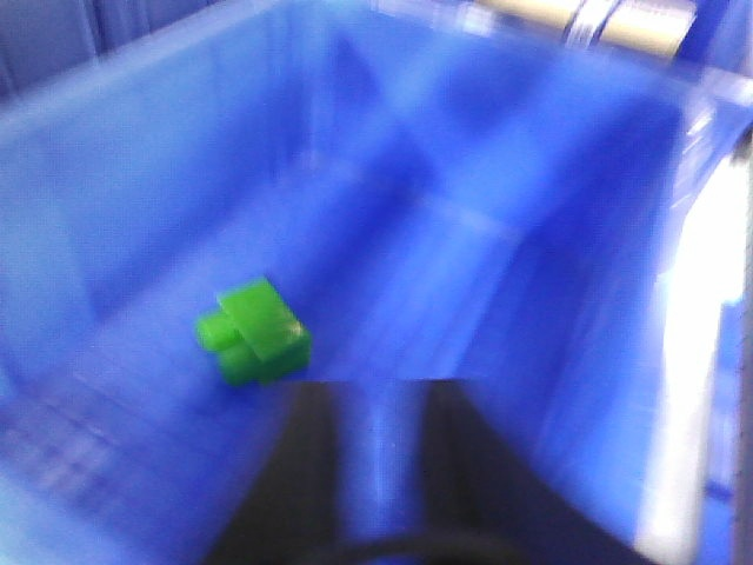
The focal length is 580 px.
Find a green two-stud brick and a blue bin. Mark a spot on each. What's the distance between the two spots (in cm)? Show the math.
Green two-stud brick: pixel (260, 341), depth ~ 38.0 cm
Blue bin: pixel (459, 200), depth ~ 55.9 cm
Gap across the image ~ 19.1 cm
Depth gap = 55.9 - 38.0 = 17.9 cm
Total distance = sqrt(gap across the image**2 + depth gap**2) = sqrt(19.1**2 + 17.9**2) = 26.2 cm
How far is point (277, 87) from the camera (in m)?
0.499
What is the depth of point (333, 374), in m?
0.412
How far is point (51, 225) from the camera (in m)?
0.329
